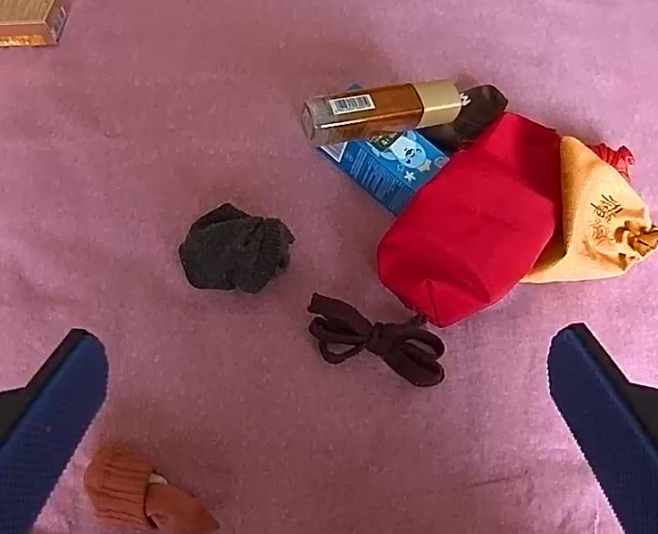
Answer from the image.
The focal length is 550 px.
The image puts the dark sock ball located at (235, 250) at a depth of 14.0 inches.
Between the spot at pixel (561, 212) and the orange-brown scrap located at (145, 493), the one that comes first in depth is the orange-brown scrap located at (145, 493).
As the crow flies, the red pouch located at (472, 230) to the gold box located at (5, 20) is 17.7 inches.
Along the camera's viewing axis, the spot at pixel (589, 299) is 16.9 inches out.
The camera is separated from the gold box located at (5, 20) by 16.1 inches.
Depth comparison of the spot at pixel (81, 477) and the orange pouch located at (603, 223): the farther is the orange pouch located at (603, 223).
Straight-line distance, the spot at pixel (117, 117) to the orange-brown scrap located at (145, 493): 11.8 inches.
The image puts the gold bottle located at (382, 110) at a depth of 14.7 inches.
